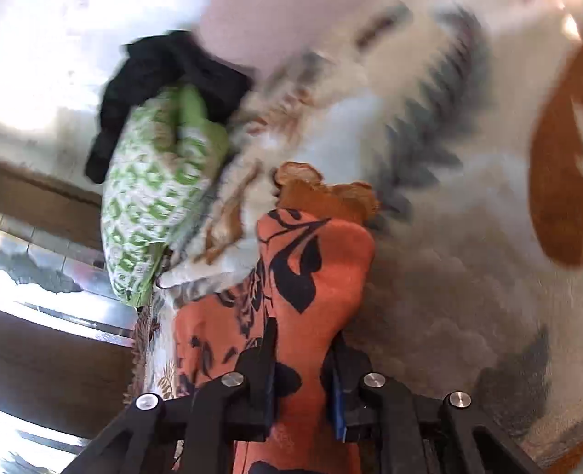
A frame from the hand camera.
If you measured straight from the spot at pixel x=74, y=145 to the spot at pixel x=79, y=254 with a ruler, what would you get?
44.3 cm
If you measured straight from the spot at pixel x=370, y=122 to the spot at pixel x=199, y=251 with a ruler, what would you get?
30.1 cm
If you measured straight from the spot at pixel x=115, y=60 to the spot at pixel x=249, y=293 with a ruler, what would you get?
82.2 cm
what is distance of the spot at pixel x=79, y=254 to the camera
91.1 cm
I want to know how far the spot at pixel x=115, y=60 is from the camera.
57.7 cm
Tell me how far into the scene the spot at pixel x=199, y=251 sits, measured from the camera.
39.9 cm
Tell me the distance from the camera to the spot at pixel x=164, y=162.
35.2 cm
